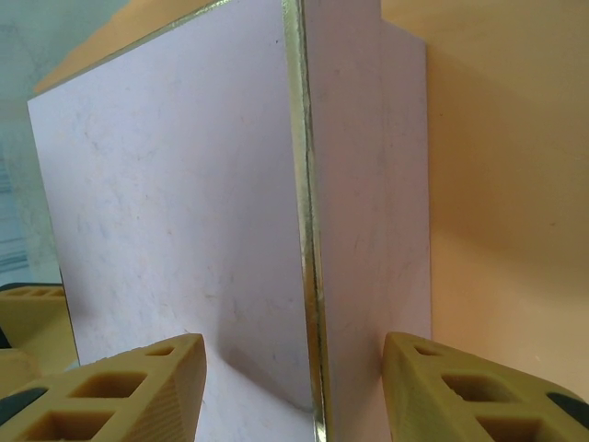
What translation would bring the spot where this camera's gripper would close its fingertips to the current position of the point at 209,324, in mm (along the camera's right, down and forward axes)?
(-23, -5, 4)

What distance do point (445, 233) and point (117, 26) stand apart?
23.9 cm

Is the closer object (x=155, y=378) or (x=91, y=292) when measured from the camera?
(x=155, y=378)

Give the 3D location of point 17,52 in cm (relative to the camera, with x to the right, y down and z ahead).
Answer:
(-28.2, -17.1, 37.0)

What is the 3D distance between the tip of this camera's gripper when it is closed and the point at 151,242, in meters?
0.05

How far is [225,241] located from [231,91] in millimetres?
34

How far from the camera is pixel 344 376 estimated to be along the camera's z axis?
0.08 m

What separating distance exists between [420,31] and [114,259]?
129 millimetres

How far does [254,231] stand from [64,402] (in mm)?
46

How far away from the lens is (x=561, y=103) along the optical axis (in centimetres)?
9.5

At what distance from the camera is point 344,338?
0.260ft

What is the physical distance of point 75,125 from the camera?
130 mm

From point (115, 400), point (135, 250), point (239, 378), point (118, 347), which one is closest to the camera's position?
point (115, 400)

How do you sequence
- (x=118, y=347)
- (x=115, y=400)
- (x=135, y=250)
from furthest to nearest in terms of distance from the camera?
1. (x=118, y=347)
2. (x=135, y=250)
3. (x=115, y=400)

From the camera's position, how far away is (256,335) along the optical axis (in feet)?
0.28

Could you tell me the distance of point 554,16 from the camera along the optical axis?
0.305 feet

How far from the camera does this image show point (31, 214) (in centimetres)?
45.7

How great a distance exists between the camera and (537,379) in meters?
0.07

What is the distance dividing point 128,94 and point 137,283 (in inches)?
2.36

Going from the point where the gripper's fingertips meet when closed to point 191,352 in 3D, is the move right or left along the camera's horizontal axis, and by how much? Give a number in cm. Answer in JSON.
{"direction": "left", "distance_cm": 2.4}

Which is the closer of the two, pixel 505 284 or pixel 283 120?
pixel 283 120

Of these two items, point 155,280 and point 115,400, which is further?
point 155,280

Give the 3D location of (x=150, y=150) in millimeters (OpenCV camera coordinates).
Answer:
(-40, -19, 101)

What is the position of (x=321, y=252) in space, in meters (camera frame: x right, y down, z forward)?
(0.006, 0.007, 0.072)

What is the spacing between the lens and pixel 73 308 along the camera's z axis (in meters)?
0.17

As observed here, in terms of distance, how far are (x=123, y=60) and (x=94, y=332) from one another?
11.4 centimetres

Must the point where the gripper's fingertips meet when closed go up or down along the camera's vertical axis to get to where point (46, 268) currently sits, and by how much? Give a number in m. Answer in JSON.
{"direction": "down", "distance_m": 0.030}
